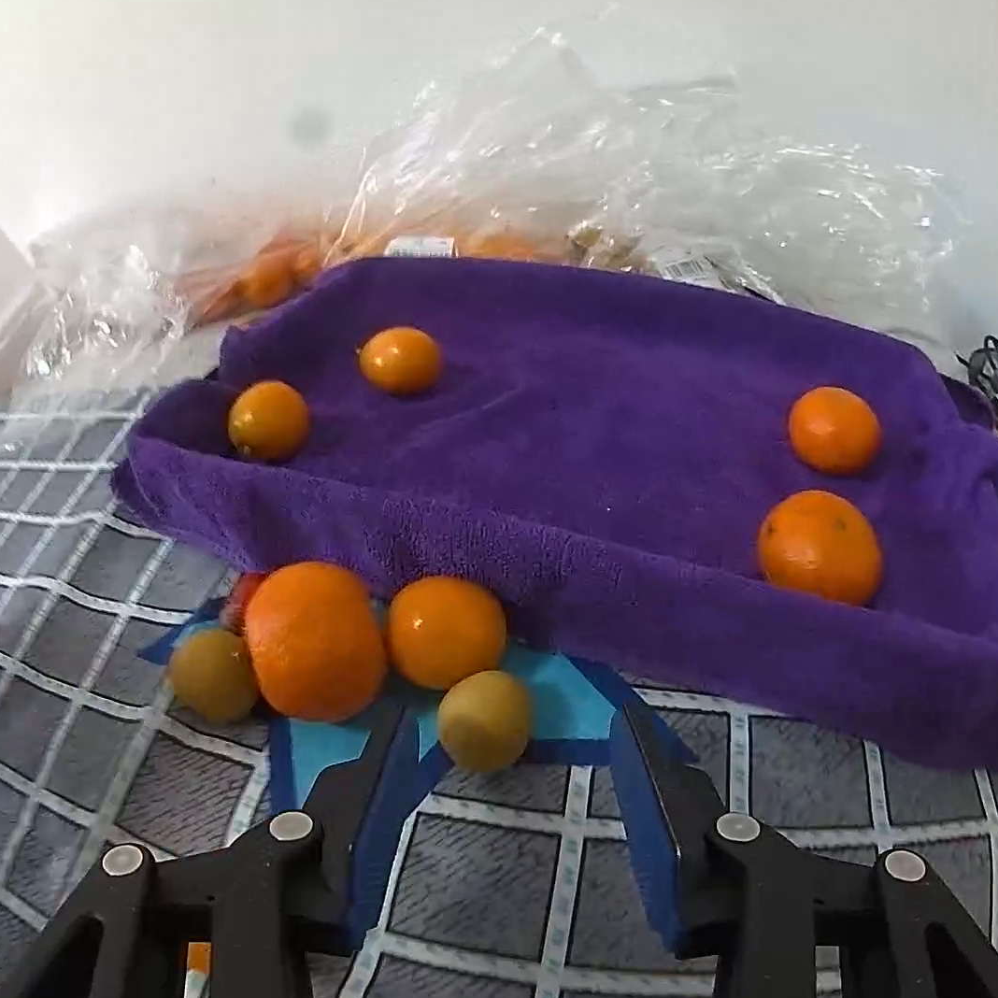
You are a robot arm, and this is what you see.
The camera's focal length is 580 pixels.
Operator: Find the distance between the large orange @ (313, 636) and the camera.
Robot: 13.2 centimetres
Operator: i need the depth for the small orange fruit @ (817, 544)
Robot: 15.0 centimetres
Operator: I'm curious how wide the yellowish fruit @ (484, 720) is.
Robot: 2.3 centimetres
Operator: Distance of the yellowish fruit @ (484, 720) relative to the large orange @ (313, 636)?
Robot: 4.6 centimetres
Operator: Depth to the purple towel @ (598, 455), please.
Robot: 21.8 centimetres
